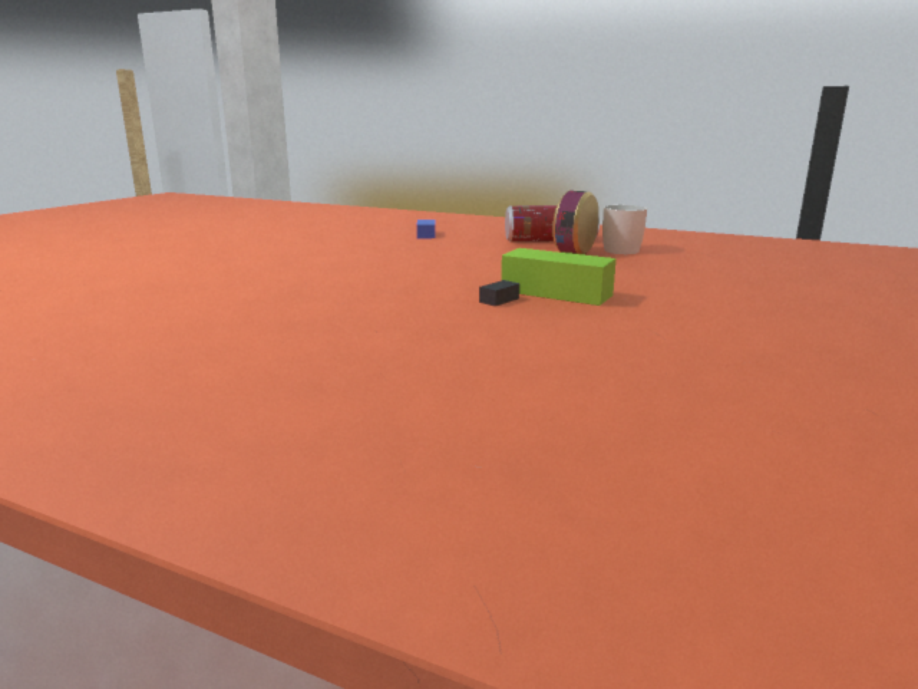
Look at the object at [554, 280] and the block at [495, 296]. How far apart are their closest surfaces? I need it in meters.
0.011 m.
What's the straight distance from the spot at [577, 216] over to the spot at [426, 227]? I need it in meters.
0.256 m.
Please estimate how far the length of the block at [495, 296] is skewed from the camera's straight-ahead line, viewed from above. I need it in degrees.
43 degrees.
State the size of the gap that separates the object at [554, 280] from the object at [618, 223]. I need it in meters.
0.211 m.
